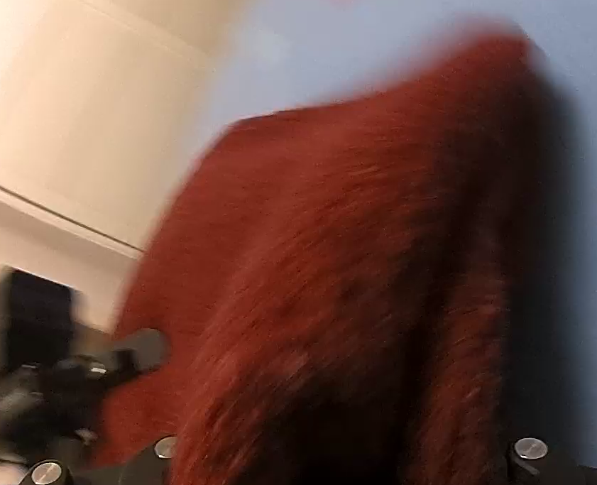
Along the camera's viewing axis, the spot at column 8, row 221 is 1.34 m out.
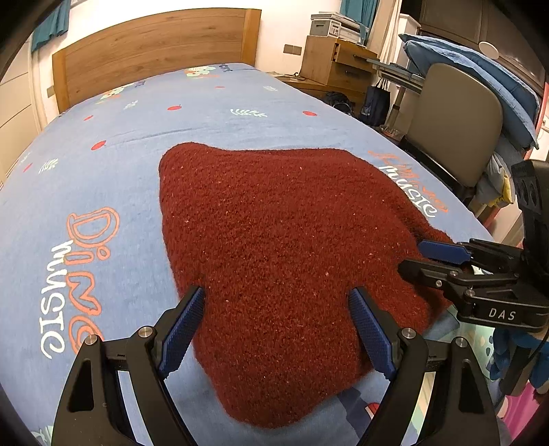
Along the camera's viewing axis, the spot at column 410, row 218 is 0.18 m out.
